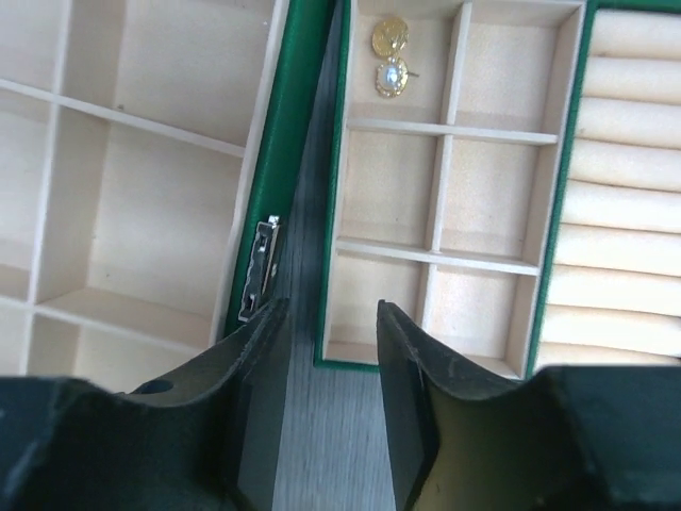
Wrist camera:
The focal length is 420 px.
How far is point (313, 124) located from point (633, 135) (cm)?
Just about 12.9 cm.
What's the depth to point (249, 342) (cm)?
Somewhere near 9.9 cm.
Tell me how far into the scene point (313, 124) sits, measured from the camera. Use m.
The depth is 0.176 m.
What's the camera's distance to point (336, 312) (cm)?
Close to 18.9 cm.
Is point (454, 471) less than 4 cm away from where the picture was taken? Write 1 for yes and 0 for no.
0
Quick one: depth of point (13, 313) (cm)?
Maybe 19.2 cm.
